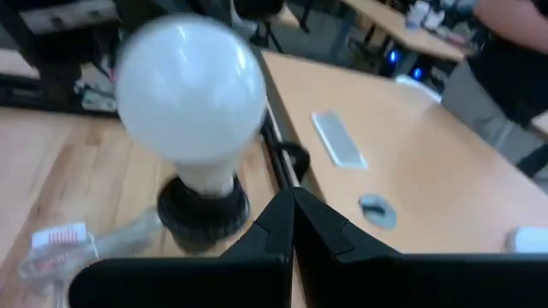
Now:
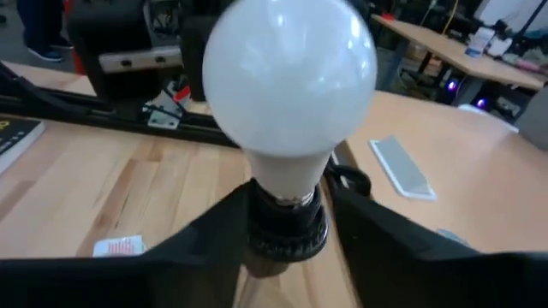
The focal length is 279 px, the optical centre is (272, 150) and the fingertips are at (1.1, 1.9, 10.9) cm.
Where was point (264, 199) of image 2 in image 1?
[187, 193]
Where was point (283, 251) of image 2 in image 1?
[207, 234]
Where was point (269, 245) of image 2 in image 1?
[195, 231]
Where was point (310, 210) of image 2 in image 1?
[231, 195]
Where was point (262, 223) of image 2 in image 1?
[187, 214]
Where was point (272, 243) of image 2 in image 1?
[197, 229]
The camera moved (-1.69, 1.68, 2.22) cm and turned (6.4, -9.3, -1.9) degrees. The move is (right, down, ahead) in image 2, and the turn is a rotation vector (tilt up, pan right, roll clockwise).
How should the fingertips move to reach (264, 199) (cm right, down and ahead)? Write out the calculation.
Same point in image 1: (187, 193)
Lens distortion: small
With the camera's turn undone = (187, 193) rotated by (-6.4, 9.3, 1.9) degrees = (231, 221)
Parallax in x = 231 - 264 = -33 px
Pixels from centre = 231 - 272 = -41 px
Depth = (focal length × move right - pixels from centre × move ahead) / parallax = (279 × (-1.69) - (-41) × 2.22) / (-33) = (-471.51 - (-91.02)) / (-33) = -380.49 / (-33) = 11.5 cm
Right of the camera = (x - centre x) × depth / focal length = (264 - 272) × 11.5 / 279 = -0.3 cm
Down from the camera = (y - centre y) × depth / focal length = (199 - 150) × 11.5 / 279 = 2.0 cm
Offset = (right, down, depth) - fingertips = (-0.3, 2.0, 11.5) - (1.1, 1.9, 10.9) = (-1.4, 0.1, 0.6) cm
Between the fingers? yes
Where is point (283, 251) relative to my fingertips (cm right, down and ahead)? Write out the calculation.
Same point in image 1: (207, 234)
Lens distortion: small
With the camera's turn undone = (207, 234) rotated by (-6.4, 9.3, 1.9) degrees = (249, 265)
Parallax in x = 249 - 283 = -34 px
Pixels from centre = 249 - 272 = -23 px
Depth = (focal length × move right - pixels from centre × move ahead) / parallax = (279 × (-1.69) - (-23) × 2.22) / (-34) = (-471.51 - (-51.06)) / (-34) = -420.45 / (-34) = 12.4 cm
Right of the camera = (x - centre x) × depth / focal length = (283 - 272) × 12.4 / 279 = 0.5 cm
Down from the camera = (y - centre y) × depth / focal length = (251 - 150) × 12.4 / 279 = 4.5 cm
Offset = (right, down, depth) - fingertips = (0.5, 4.5, 12.4) - (1.1, 1.9, 10.9) = (-0.6, 2.6, 1.5) cm
Between the fingers? no
